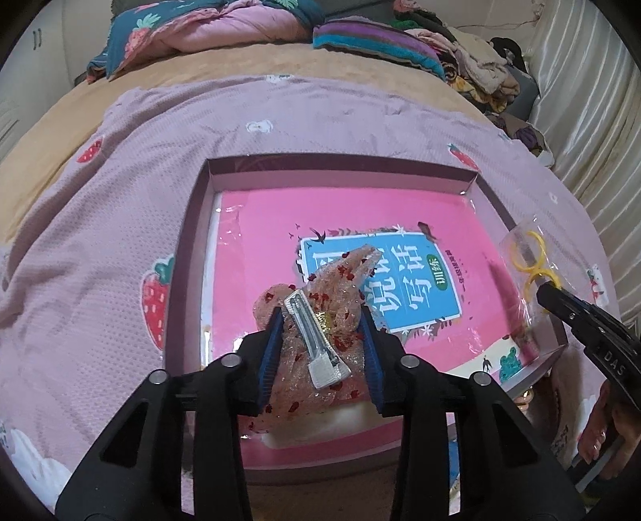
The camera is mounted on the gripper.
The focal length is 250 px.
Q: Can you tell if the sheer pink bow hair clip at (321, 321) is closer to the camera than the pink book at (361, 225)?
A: Yes
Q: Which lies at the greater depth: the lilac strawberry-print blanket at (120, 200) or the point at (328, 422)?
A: The lilac strawberry-print blanket at (120, 200)
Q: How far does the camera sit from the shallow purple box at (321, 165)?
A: About 21.9 cm
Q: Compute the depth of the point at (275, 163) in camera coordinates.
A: About 20.8 cm
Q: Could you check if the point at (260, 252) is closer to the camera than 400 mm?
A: Yes
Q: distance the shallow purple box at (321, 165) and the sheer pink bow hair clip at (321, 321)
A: About 15.5 cm
